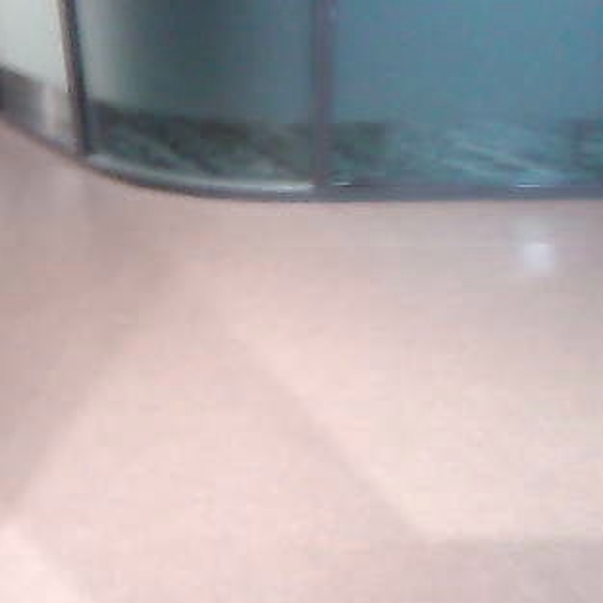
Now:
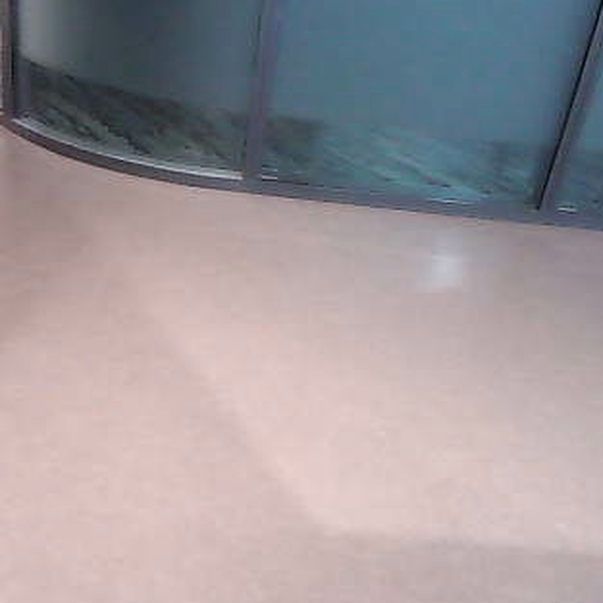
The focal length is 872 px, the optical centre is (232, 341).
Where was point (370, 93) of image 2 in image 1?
[435, 87]
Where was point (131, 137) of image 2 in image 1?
[201, 160]
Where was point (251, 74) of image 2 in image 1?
[313, 84]
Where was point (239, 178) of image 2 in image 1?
[312, 188]
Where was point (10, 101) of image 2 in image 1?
[82, 139]
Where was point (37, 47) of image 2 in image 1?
[102, 85]
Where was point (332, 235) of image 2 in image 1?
[410, 235]
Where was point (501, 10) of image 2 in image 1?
out of view
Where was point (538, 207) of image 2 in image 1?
out of view
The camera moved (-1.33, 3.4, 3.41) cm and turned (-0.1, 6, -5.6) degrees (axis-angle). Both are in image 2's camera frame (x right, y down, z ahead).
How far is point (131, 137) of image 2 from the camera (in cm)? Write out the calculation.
Match in image 1: (201, 160)
Lens distortion: small
With the camera's turn undone = (201, 160) rotated by (0.1, -6, 5.6) degrees = (127, 150)
Parallax in y = 150 - 137 = 13 px
Pixels from centre = 150 - 341 = -191 px
Depth = (focal length * move down - pixels from centre * move ahead) / parallax = (872 * 3.4 - (-191) * 3.41) / 13 = (2964.8 - (-651.31)) / 13 = 3616.11 / 13 = 278.2 cm
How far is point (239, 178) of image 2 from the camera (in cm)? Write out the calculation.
Match in image 1: (312, 188)
Lens distortion: small
With the camera's turn undone = (312, 188) rotated by (0.1, -6, 5.6) degrees = (235, 191)
Parallax in y = 191 - 178 = 13 px
Pixels from centre = 191 - 341 = -150 px
Depth = (focal length * move down - pixels from centre * move ahead) / parallax = (872 * 3.4 - (-150) * 3.41) / 13 = (2964.8 - (-511.5)) / 13 = 3476.3 / 13 = 267.4 cm
